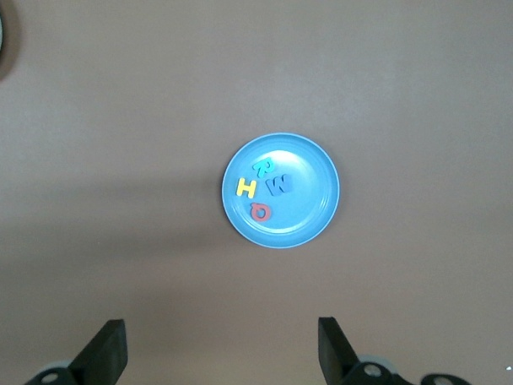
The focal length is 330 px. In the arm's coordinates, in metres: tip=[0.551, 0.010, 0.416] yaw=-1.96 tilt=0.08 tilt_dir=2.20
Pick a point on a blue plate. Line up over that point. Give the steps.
Blue plate: at (281, 190)
Going straight down, the gripper lands at: (246, 194)
Offset right in the image ~ 0.060 m
Offset up in the image ~ 0.007 m
Image right, in the arm's axes = (cos(yaw), sin(yaw)) = (cos(-1.96), sin(-1.96)) = (-0.379, -0.925)
Image up, in the arm's axes = (-sin(yaw), cos(yaw)) = (0.925, -0.379)
Move = offset right * image right + offset up * image up = 0.060 * (-0.379, -0.925) + 0.007 * (0.925, -0.379) = (-0.016, -0.058) m
New position = tip + move = (0.551, 0.010) + (-0.016, -0.058) = (0.535, -0.048) m
Distance to move = sqrt((-0.016)**2 + (-0.058)**2) = 0.060 m
Lined up before moving (within 0.02 m)? 0.060 >= 0.02, so no
